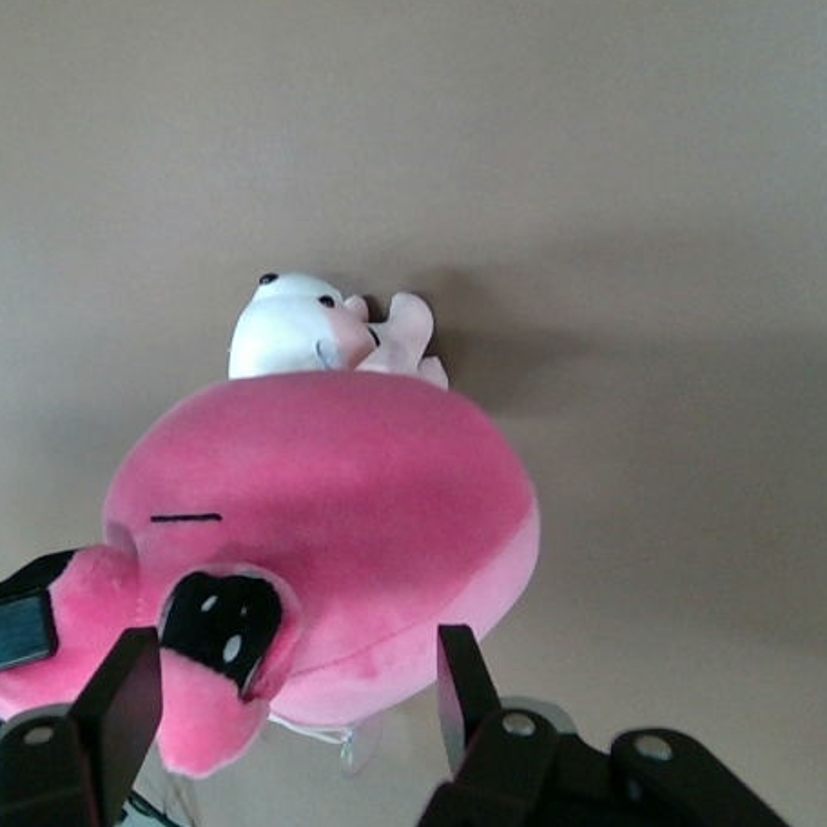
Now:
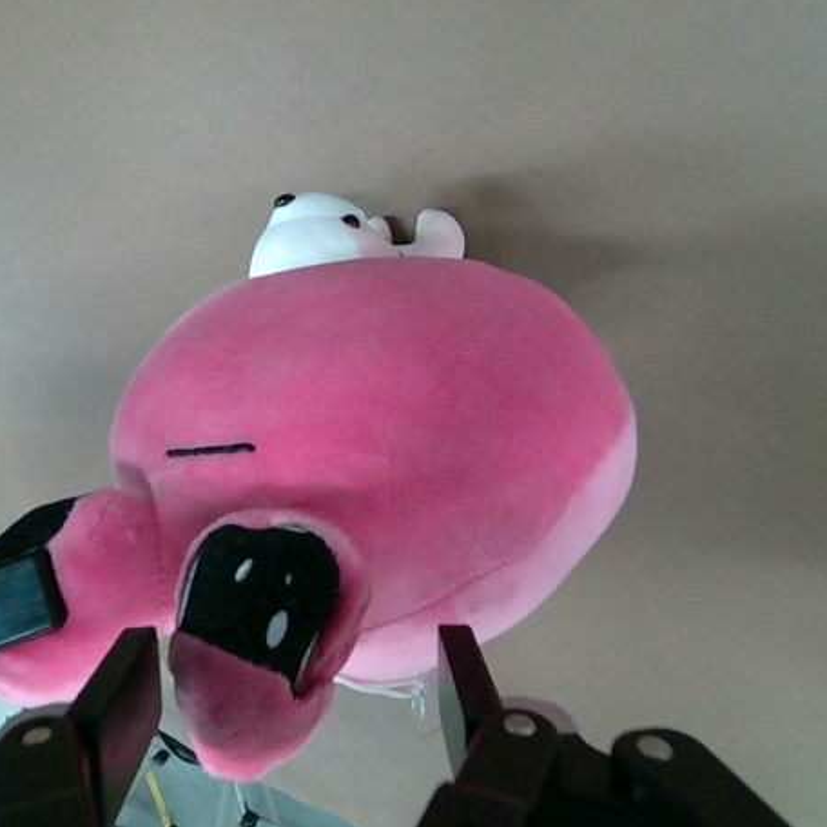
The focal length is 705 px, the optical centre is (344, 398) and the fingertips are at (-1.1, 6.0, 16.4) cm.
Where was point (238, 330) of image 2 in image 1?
[216, 423]
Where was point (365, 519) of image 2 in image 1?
[304, 578]
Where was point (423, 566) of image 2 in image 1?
[348, 621]
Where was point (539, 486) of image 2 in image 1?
[446, 563]
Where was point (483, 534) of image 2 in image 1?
[398, 598]
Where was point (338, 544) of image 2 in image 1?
[282, 590]
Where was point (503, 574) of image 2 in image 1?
[413, 633]
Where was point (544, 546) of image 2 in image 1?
[449, 613]
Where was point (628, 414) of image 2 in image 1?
[530, 508]
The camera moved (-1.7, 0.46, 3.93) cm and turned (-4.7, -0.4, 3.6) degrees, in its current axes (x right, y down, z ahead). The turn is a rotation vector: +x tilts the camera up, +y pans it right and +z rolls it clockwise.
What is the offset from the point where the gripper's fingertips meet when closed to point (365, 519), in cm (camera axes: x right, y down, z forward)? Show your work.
Match in image 1: (304, 578)
Lens distortion: small
Corrected for the turn = (304, 578) rotated by (4.7, 0.4, -3.6) degrees = (319, 519)
Parallax in x = 319 - 365 = -46 px
Pixels from centre = 319 - 344 = -25 px
Depth = (focal length * move right - pixels from centre * move ahead) / parallax = (705 * (-1.7) - (-25) * 3.93) / (-46) = (-1198.5 - (-98.25)) / (-46) = -1100.25 / (-46) = 23.9 cm
Right of the camera = (x - centre x) * depth / focal length = (365 - 344) * 23.9 / 705 = 0.7 cm
Down from the camera = (y - centre y) * depth / focal length = (519 - 398) * 23.9 / 705 = 4.1 cm
Offset = (right, down, depth) - fingertips = (0.7, 4.1, 23.9) - (-1.1, 6.0, 16.4) = (1.8, -1.9, 7.5) cm
Is that point where the fingertips would close? no
